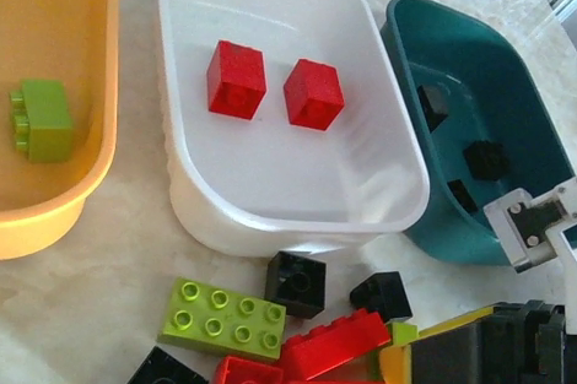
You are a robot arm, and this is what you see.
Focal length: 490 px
**Question:** As a diptych made by cutting this image in two, which panel shows the part of the orange tray seen at 42,19, right or left?
**Answer:** Left

**Question:** After mirroring the image left-to-right, is the teal tray seen at 441,47 on the right or left side?
**Answer:** Left

